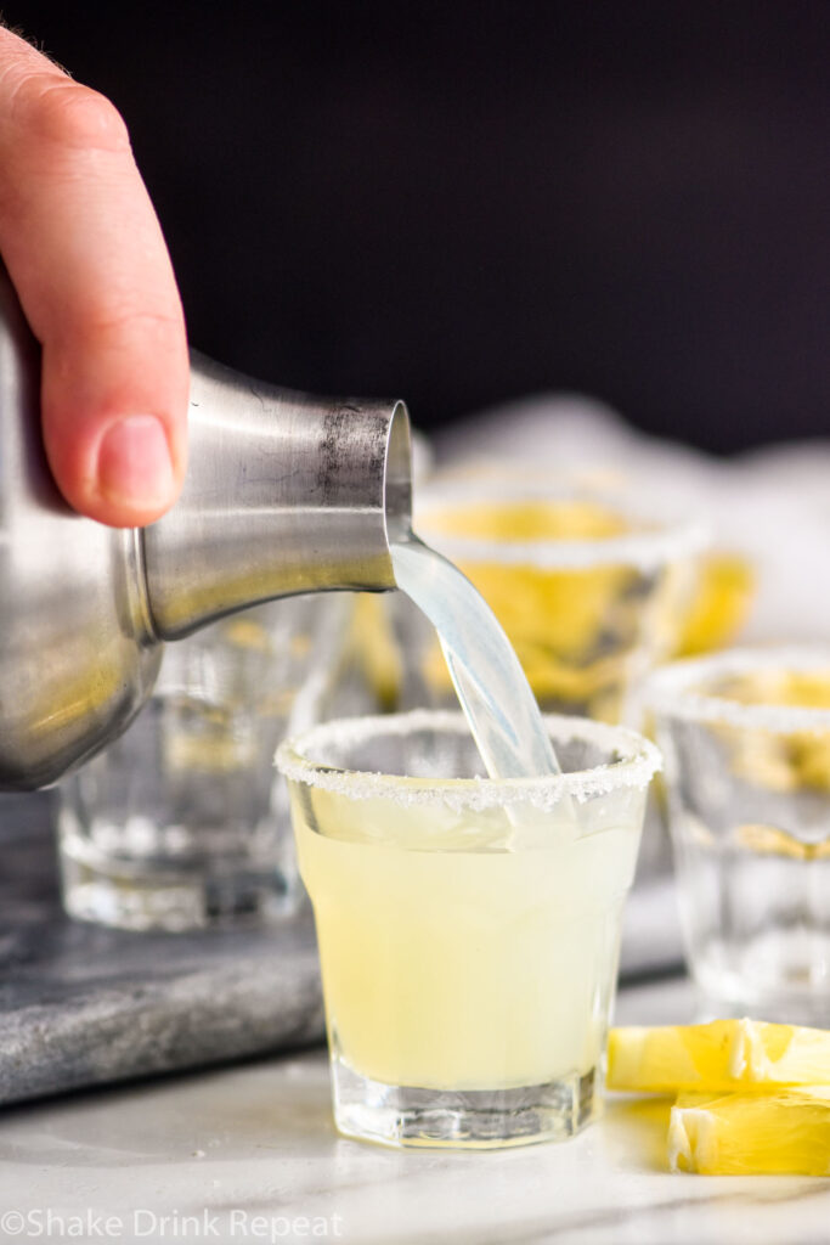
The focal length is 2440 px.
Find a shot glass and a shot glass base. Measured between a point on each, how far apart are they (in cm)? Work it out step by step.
Shot glass: at (464, 923), depth ≈ 33.7 cm
Shot glass base: at (461, 1110), depth ≈ 34.2 cm
Offset across the image ≈ 2.7 cm
Depth offset = 34.2 − 33.7 = 0.5 cm
Distance = √(offset across the image² + depth offset²) = √(2.7² + 0.5²) = 2.7 cm
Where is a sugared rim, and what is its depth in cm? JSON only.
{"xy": [467, 788], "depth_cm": 32.9}
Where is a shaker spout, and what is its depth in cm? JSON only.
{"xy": [276, 502], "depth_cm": 33.6}
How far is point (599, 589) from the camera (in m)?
0.464
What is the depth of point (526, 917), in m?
0.339
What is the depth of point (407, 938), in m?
0.340
